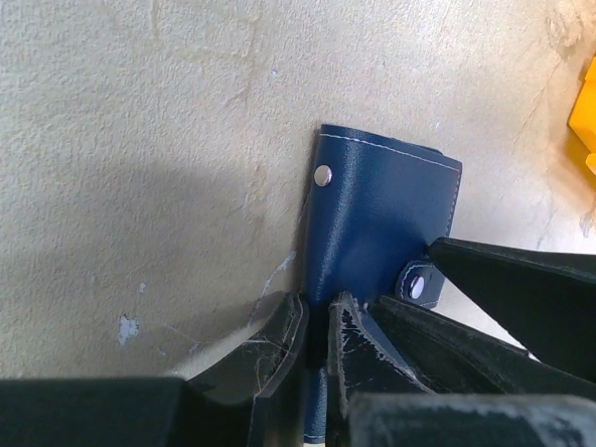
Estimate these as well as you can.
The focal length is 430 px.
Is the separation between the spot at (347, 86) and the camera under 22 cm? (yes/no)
Yes
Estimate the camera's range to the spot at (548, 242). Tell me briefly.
About 28.5 cm from the camera.
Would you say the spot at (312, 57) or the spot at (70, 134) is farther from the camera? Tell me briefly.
The spot at (312, 57), by depth.
